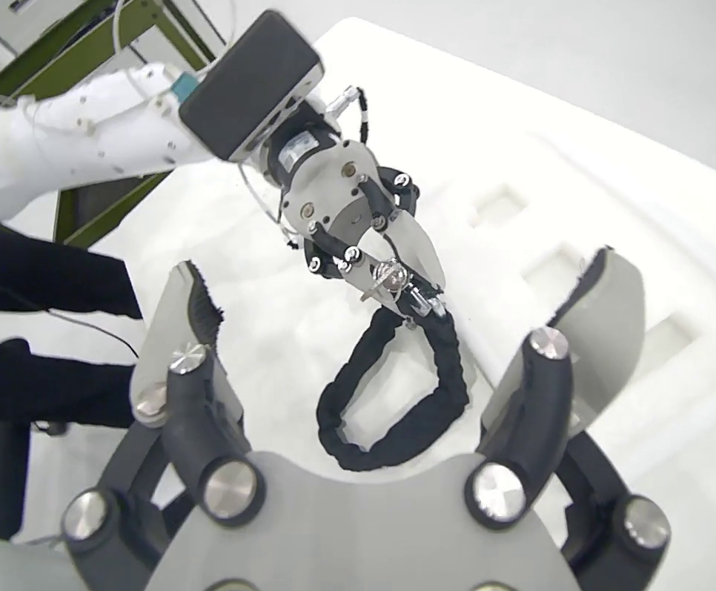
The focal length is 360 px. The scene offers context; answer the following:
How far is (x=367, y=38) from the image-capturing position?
0.543m

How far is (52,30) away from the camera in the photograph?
2.648ft

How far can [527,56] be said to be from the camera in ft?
3.828

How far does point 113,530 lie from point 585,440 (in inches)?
4.09

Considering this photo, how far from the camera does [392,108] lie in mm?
468

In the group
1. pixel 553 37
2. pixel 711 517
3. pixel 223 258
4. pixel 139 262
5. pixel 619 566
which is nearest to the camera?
pixel 619 566

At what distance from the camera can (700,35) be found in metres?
0.924

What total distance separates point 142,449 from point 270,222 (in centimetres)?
43.8

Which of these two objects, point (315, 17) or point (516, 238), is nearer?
point (516, 238)

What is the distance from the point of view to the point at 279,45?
0.471 ft

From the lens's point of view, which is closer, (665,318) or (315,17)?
(665,318)

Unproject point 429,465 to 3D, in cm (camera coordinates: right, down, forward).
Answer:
(6.3, 15.1, 32.9)

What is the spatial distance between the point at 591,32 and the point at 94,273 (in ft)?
5.642

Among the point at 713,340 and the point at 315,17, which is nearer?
the point at 713,340

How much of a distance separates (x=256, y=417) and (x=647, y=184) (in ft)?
1.550

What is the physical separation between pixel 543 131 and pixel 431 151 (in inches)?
5.18

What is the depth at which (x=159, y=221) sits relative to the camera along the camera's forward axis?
0.595m

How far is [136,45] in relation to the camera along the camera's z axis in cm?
145.2

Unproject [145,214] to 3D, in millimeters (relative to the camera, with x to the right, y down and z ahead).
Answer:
(-370, -139, 616)

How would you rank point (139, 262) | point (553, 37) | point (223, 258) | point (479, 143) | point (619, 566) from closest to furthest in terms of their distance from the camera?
1. point (619, 566)
2. point (479, 143)
3. point (223, 258)
4. point (139, 262)
5. point (553, 37)

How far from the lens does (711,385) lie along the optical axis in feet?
0.747

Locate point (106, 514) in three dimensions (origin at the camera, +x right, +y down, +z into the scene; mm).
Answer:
(-51, 44, 76)

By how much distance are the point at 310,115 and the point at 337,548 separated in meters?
0.256
